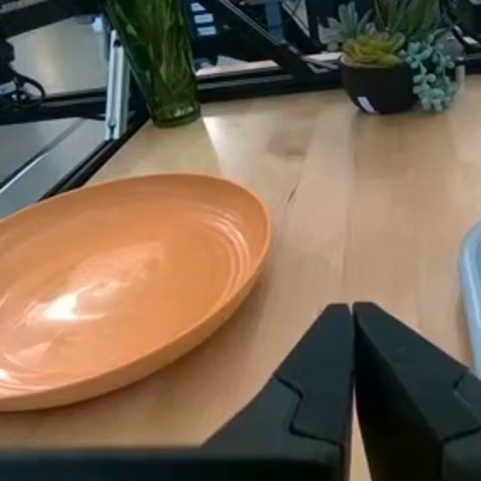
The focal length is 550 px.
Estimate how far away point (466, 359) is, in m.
0.284
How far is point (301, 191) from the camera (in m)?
0.480
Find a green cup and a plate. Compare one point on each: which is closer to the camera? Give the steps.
Green cup: at (145, 11), depth ≈ 64.1 cm
Plate: at (92, 288), depth ≈ 39.9 cm
Depths: 39.9 < 64.1
Closer to the camera: plate
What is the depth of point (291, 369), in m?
0.076
